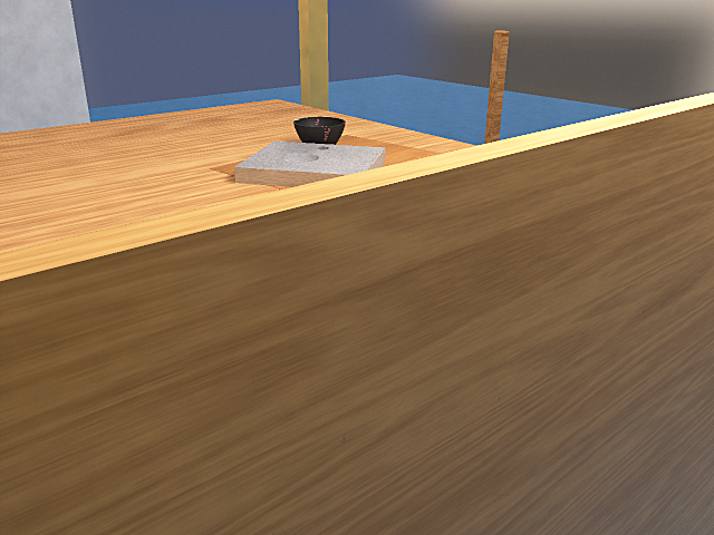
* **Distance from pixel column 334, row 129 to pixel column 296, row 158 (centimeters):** 10.5
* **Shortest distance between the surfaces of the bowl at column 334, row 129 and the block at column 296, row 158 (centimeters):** 1.7
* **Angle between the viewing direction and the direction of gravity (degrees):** 66
